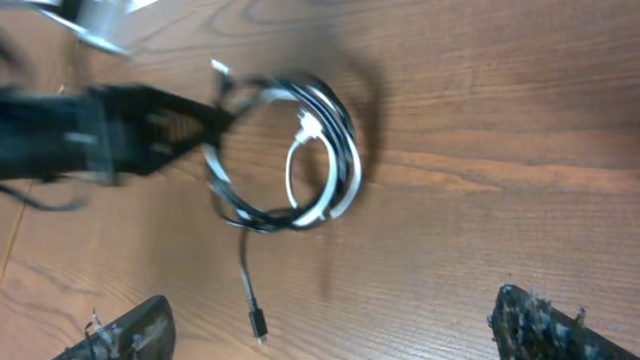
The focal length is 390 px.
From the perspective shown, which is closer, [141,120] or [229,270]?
[141,120]

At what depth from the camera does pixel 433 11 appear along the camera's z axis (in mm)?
375

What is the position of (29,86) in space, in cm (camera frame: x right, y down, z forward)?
(-64.4, -20.7, 86.0)

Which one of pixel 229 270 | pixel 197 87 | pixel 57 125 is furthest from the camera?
pixel 197 87

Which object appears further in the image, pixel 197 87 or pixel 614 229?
pixel 197 87

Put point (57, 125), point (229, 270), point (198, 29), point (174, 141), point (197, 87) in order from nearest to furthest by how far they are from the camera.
point (57, 125) → point (174, 141) → point (229, 270) → point (197, 87) → point (198, 29)

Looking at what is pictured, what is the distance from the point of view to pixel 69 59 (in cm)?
91.2

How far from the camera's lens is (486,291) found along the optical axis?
281 mm

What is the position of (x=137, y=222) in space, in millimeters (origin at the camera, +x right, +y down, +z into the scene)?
(-270, 63, 572)

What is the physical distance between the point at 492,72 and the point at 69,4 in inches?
12.33

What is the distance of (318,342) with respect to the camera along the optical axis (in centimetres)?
34.8

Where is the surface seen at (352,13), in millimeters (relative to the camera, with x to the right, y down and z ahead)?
(36, -185, 435)

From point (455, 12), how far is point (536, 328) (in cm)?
34.9

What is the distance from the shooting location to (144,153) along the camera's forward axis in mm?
263

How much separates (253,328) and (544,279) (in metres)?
0.268

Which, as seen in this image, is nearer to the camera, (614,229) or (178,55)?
(614,229)

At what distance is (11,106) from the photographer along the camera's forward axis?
241 millimetres

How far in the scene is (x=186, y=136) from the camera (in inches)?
11.38

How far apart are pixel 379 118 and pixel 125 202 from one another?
1.447 ft

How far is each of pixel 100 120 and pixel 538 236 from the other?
303mm

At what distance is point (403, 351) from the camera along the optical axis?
11.92 inches

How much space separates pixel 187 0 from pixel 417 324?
0.633 m

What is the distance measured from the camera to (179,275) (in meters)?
0.486
